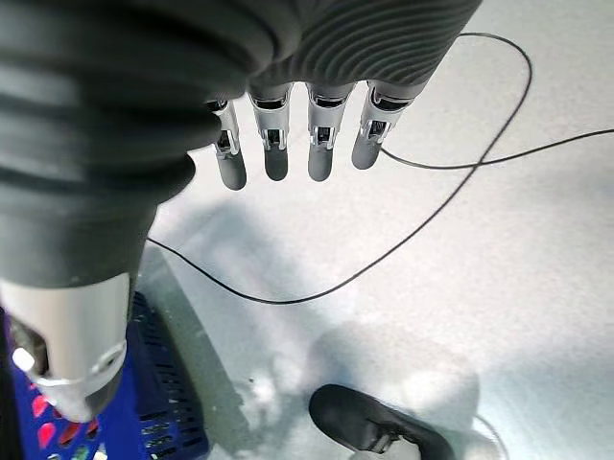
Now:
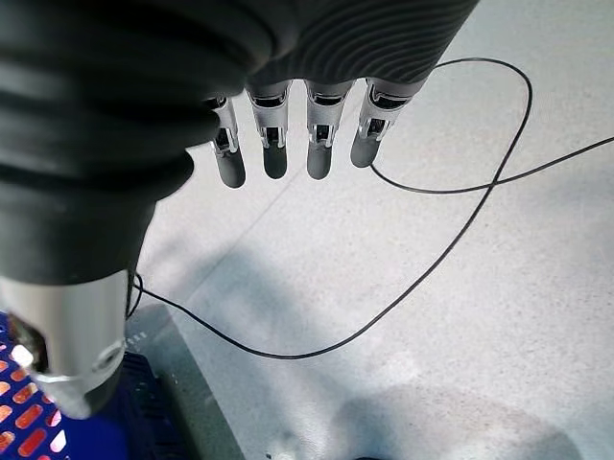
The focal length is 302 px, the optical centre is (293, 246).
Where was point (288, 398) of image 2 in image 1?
[271, 335]
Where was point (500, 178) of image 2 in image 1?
[485, 160]
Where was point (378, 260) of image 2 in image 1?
[364, 224]
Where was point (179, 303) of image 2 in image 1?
[175, 248]
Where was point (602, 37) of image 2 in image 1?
[607, 31]
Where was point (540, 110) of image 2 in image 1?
[535, 97]
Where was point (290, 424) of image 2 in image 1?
[271, 356]
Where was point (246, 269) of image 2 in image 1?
[240, 221]
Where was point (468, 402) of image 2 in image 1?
[422, 348]
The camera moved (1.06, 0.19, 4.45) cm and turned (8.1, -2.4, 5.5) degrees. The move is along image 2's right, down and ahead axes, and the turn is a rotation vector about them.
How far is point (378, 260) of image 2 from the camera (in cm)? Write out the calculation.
In image 1: (364, 224)
Lens distortion: small
With the camera's turn undone = (364, 224) rotated by (-8.1, 2.4, -5.5) degrees = (377, 259)
Parallax in x = 377 - 378 = -1 px, too small to triangulate
Depth: about 53.6 cm
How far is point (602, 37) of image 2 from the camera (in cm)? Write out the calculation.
In image 1: (607, 31)
Lens distortion: too large to triangulate
Depth: about 55.9 cm
